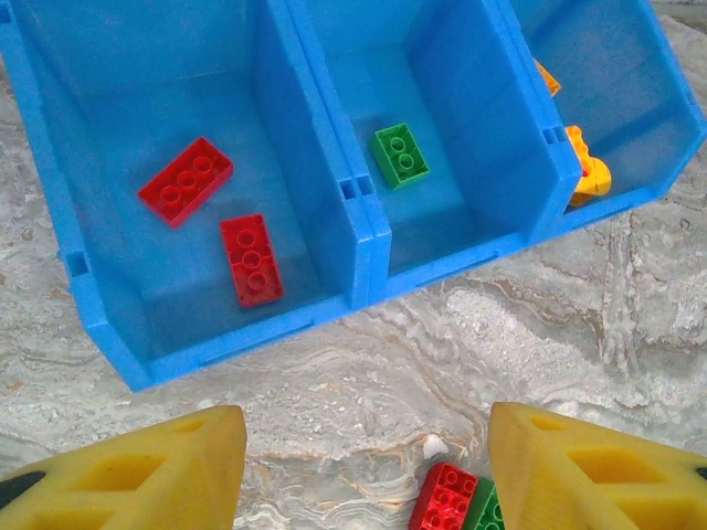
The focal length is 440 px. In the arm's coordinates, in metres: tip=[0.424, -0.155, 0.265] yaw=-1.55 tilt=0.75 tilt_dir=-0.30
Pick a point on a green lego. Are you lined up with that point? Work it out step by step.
Green lego: pixel (400, 152)
Spot straight below the gripper: (274, 393)
Gap right in the image ≈ 0.093 m
Gap up in the image ≈ 0.194 m
Image right, in the arm's axes = (cos(yaw), sin(yaw)) = (cos(-1.55), sin(-1.55)) = (0.021, -1.000)
Image up, in the arm's axes = (-sin(yaw), cos(yaw)) = (1.000, 0.021)
Move = gap right * image right + gap up * image up = 0.093 * (0.021, -1.000) + 0.194 * (1.000, 0.021) = (0.196, -0.089) m
New position = tip + move = (0.424, -0.155) + (0.196, -0.089) = (0.620, -0.244) m
Length of the move = sqrt(0.196^2 + (-0.089)^2) = 0.215 m
Lined up (within 0.02 m)? 0.215 >= 0.02, so no
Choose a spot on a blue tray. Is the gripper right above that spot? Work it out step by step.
Blue tray: pixel (365, 248)
Spot straight below the gripper: (274, 393)
Gap right in the image ≈ 0.040 m
Gap up in the image ≈ 0.083 m
Image right, in the arm's axes = (cos(yaw), sin(yaw)) = (cos(-1.55), sin(-1.55)) = (0.021, -1.000)
Image up, in the arm's axes = (-sin(yaw), cos(yaw)) = (1.000, 0.021)
Move = gap right * image right + gap up * image up = 0.040 * (0.021, -1.000) + 0.083 * (1.000, 0.021) = (0.084, -0.038) m
New position = tip + move = (0.424, -0.155) + (0.084, -0.038) = (0.508, -0.193) m
Length of the move = sqrt(0.084^2 + (-0.038)^2) = 0.092 m
Lined up (within 0.02 m)? 0.092 >= 0.02, so no
